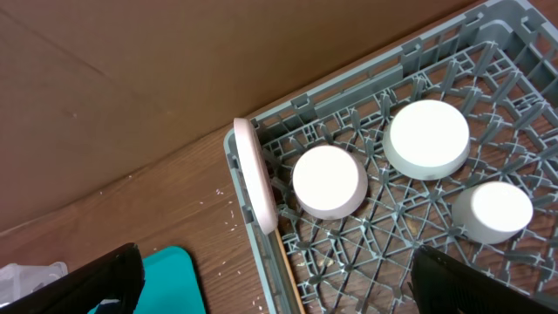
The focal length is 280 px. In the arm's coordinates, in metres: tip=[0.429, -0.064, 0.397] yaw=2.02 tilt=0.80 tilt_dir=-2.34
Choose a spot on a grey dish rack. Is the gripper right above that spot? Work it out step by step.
Grey dish rack: at (366, 253)
Where the gripper would land: (357, 249)
Gap right in the image ≈ 0.013 m
Gap up in the image ≈ -0.005 m
Image right, in the arm's axes = (cos(yaw), sin(yaw)) = (cos(2.02), sin(2.02)) = (-0.434, 0.901)
Image up, in the arm's axes = (-sin(yaw), cos(yaw)) = (-0.901, -0.434)
Move = gap right * image right + gap up * image up = 0.013 * (-0.434, 0.901) + (-0.005) * (-0.901, -0.434) = (-0.001, 0.014) m
Target = tip + move = (0.429, -0.064) + (-0.001, 0.014) = (0.428, -0.050) m
Distance to move = sqrt((-0.001)^2 + 0.014^2) = 0.014 m
Lined up (within 0.02 m)? 0.014 < 0.02, so yes
